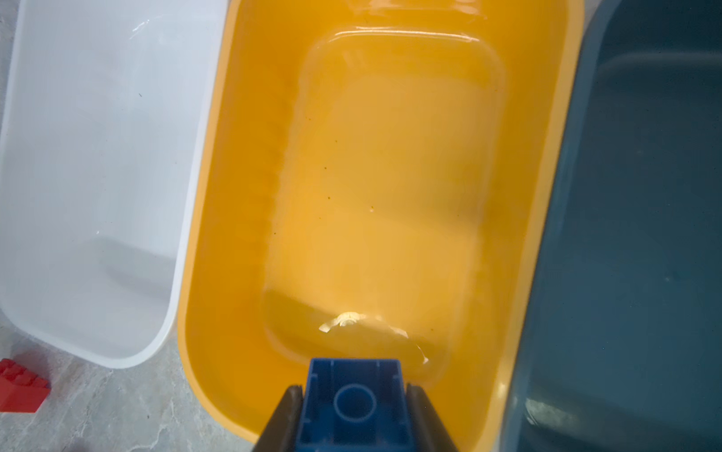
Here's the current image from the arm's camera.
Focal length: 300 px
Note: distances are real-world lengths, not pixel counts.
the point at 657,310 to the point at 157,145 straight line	0.35 m
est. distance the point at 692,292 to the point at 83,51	0.42 m
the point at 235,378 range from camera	0.17 m
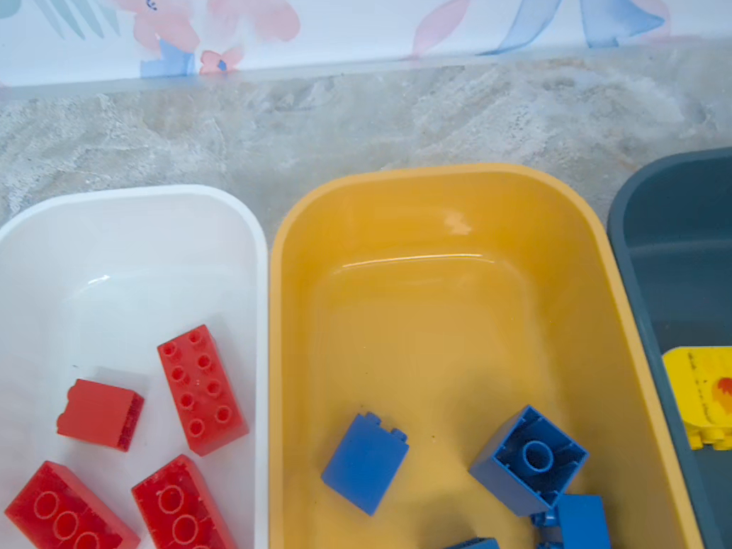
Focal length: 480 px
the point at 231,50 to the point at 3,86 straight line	0.21 m
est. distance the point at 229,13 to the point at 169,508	0.34 m
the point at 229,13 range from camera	0.39 m
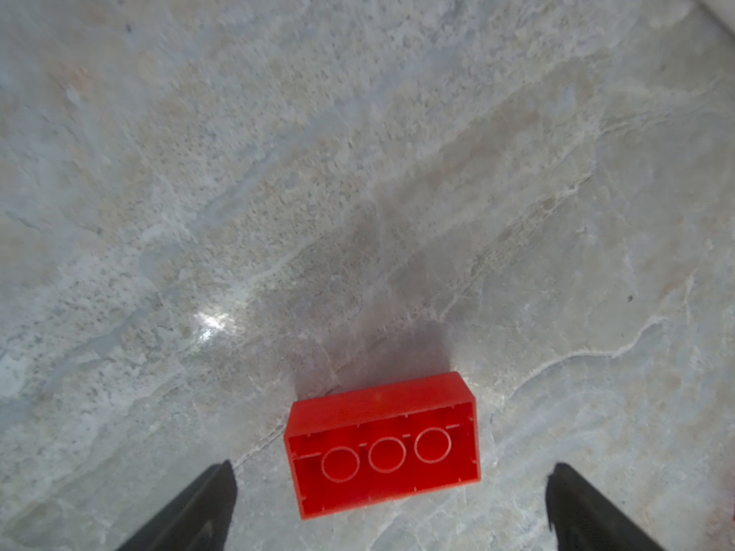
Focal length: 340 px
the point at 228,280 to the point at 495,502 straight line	0.14 m
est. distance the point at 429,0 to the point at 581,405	0.16 m
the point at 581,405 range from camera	0.14 m
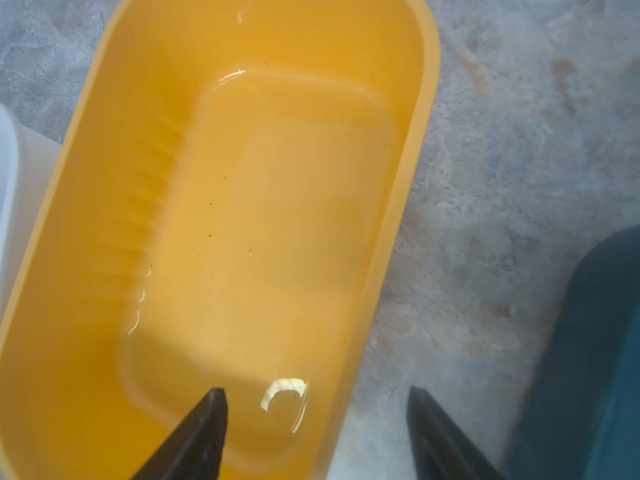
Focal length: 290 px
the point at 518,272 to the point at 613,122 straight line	0.08 m
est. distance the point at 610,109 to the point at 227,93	0.22 m
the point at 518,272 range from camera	0.14 m
